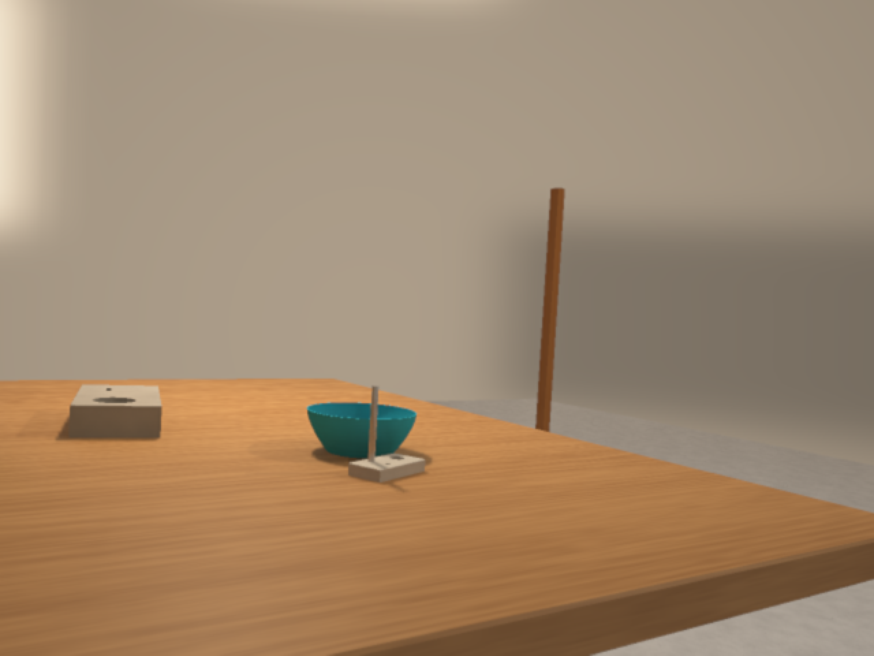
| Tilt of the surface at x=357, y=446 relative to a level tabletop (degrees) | 57 |
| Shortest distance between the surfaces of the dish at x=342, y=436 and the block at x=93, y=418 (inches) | 5.6 |
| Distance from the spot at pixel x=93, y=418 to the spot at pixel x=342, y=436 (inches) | 9.5 |
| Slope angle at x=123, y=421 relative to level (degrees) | 90 |
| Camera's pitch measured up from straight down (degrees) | 88 |
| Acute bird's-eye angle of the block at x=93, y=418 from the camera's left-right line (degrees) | 68 |
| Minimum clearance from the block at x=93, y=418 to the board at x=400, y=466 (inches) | 8.6 |
